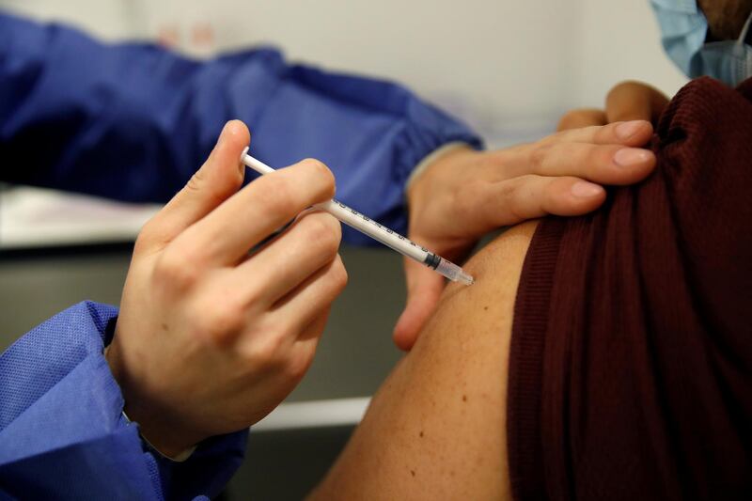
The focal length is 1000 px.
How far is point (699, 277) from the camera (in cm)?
32.3
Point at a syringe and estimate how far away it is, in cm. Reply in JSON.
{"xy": [376, 230], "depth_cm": 36.5}
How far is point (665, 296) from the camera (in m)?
0.321
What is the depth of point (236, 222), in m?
0.325
